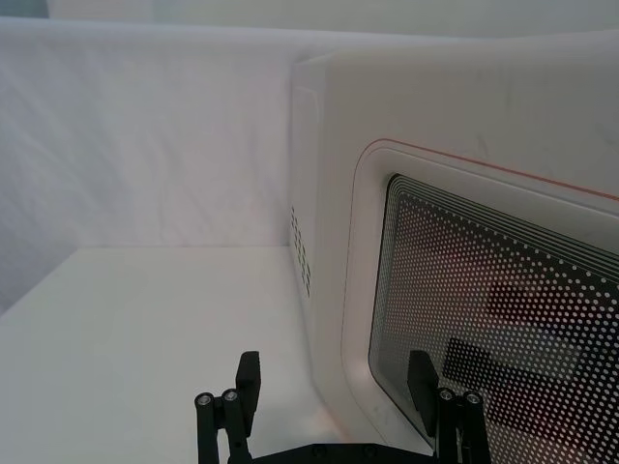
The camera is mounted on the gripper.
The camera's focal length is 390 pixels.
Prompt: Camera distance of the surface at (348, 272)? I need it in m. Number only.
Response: 0.247

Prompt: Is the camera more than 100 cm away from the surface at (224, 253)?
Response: Nope.

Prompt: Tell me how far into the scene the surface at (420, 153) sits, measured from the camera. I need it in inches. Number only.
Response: 6.4

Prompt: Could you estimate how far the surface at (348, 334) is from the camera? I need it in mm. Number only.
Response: 259

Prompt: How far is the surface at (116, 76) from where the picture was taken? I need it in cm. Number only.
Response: 46.9

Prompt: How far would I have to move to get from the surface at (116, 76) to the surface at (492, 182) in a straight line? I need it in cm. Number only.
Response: 48.8

